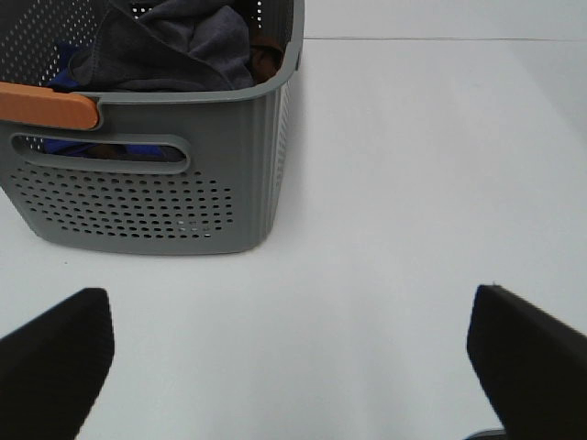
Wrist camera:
To line the orange handle up with the gripper, the robot's other arm would have to move it in this image to the right.
To place the grey perforated basket at pixel [211, 202] at the orange handle, the robot would have to move it horizontally to the left in the image.
Sliding the orange handle over to the grey perforated basket at pixel [211, 202] would move it in the image in this vertical direction: down.
